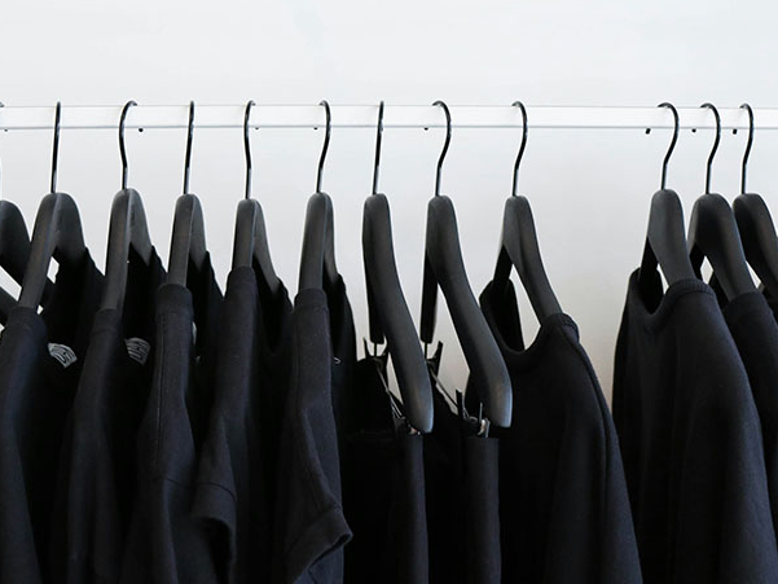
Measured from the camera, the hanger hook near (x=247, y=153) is 117.4 cm away.
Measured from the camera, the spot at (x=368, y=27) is 151.7 cm away.
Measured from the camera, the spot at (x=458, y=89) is 151.4 cm away.
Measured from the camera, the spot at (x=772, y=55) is 152.4 cm away.
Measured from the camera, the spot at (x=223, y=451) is 99.7 cm away.
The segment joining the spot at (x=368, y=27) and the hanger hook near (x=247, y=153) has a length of 38.3 cm.
